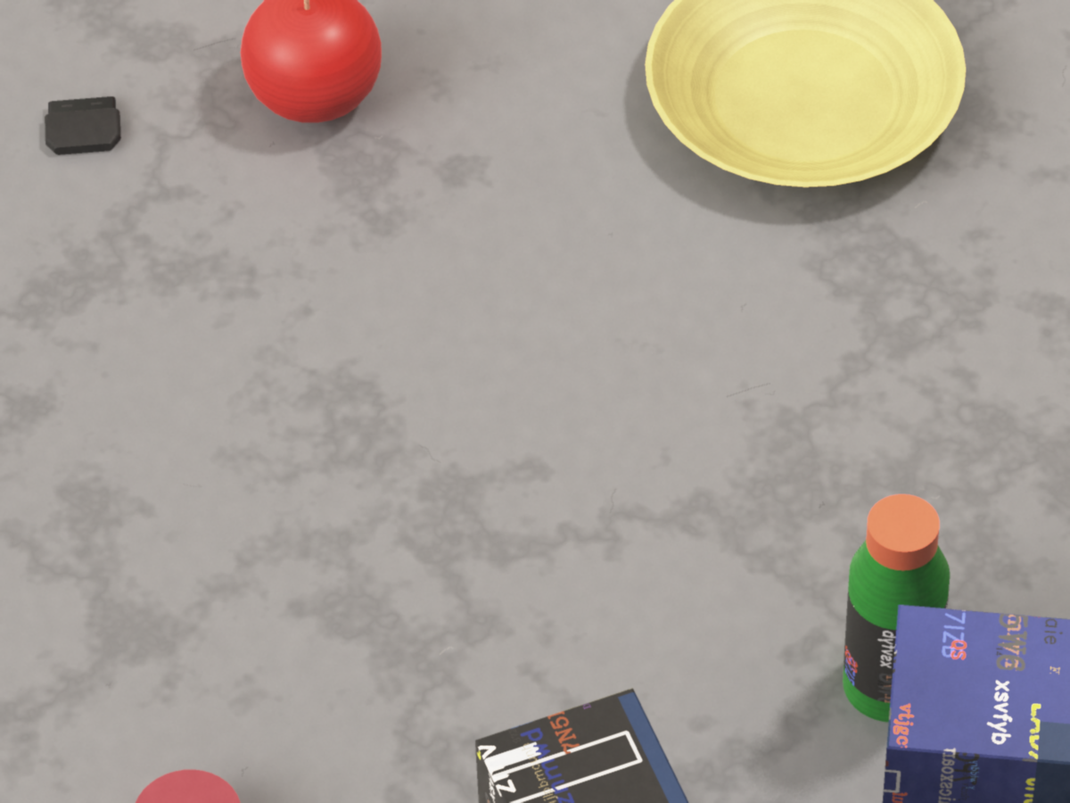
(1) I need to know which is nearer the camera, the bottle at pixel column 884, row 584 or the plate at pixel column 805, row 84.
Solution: the bottle
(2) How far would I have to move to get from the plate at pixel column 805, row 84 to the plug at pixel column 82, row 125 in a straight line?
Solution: roughly 35 centimeters
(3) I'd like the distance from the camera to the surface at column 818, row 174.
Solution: roughly 207 centimeters
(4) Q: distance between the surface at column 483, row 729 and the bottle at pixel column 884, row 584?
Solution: roughly 19 centimeters
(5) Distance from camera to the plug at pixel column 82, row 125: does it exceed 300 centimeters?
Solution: no
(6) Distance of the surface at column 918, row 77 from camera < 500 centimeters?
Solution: yes
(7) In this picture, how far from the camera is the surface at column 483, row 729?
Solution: roughly 189 centimeters
